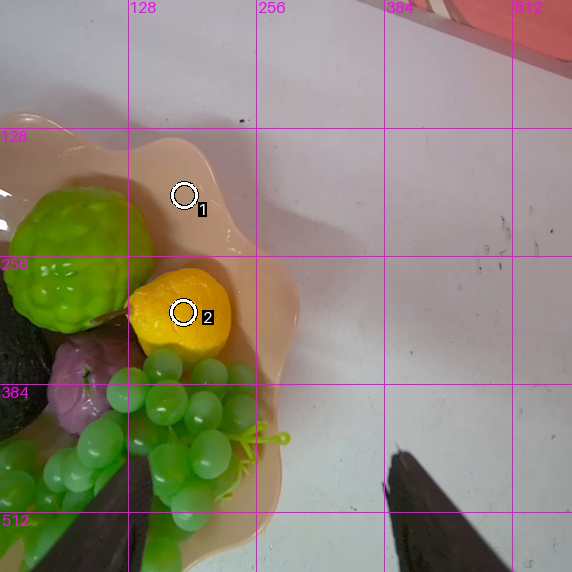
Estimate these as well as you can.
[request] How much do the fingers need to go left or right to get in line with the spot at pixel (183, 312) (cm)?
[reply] left: 4.3
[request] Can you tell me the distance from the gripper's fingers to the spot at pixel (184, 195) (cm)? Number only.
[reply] 16.8
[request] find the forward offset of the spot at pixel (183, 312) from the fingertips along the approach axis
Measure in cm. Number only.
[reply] 10.1
